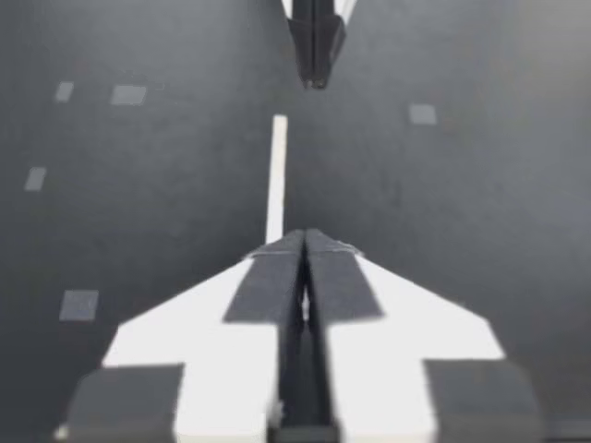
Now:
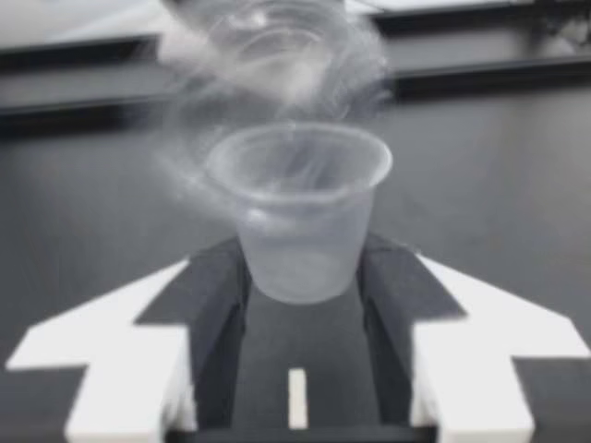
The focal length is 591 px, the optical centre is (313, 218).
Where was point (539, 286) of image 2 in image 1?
[486, 80]
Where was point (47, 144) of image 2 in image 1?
out of view
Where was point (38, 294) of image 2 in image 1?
[48, 20]
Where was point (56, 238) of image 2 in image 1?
out of view
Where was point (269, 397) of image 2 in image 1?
[254, 128]
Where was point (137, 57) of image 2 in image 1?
out of view
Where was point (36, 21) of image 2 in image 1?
out of view
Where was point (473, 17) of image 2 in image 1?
out of view
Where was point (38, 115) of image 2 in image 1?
out of view
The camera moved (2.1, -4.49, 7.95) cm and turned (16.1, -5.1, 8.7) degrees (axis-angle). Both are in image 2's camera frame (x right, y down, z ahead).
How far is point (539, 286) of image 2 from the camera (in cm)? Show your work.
Same point in image 1: (486, 80)
Lens distortion: small
With the camera's turn undone = (486, 80) rotated by (-16.1, 5.1, -8.7) degrees = (528, 218)
Disparity in y = 218 - 286 = -68 px
Pixels from centre = 218 - 218 = 0 px
Depth = (focal length * move down - pixels from centre * move ahead) / disparity = (591 * (-4.49) - 0 * 7.95) / (-68) = (-2653.59 - 0) / (-68) = -2653.59 / (-68) = 39.0 cm
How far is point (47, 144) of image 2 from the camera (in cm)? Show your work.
Same point in image 1: out of view, so can't triangulate
Estimated depth: about 58.7 cm
